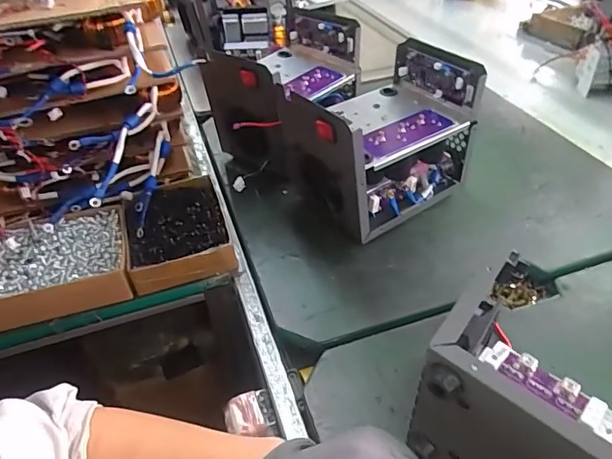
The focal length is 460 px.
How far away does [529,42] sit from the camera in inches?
47.96

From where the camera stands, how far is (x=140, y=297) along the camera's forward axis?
1.923 feet

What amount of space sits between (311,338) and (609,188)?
20.56 inches

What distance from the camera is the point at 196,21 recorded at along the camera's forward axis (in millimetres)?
1187

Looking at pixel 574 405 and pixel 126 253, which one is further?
pixel 126 253

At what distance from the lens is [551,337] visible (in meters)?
0.500

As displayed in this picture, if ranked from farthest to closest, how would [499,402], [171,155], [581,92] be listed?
1. [581,92]
2. [171,155]
3. [499,402]

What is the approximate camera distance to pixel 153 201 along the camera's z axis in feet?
2.177

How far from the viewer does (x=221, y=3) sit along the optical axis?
1.236 meters

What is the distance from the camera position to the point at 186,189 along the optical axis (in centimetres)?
69.4

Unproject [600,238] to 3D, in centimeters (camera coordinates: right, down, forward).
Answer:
(39.3, 1.3, 61.7)

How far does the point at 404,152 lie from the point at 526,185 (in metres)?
0.256

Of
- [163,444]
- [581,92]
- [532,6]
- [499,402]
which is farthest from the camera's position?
[532,6]

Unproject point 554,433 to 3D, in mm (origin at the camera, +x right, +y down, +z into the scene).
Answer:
(157, 129, 291)

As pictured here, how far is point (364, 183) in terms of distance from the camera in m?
0.542

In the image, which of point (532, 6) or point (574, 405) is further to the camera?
point (532, 6)

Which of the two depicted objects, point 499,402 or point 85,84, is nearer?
point 499,402

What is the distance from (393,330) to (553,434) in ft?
0.781

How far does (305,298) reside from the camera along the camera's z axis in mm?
561

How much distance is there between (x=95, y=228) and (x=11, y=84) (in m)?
0.212

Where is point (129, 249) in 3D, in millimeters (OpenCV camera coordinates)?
(-229, 25, 600)

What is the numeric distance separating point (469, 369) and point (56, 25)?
586mm

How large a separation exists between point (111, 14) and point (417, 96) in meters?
0.434
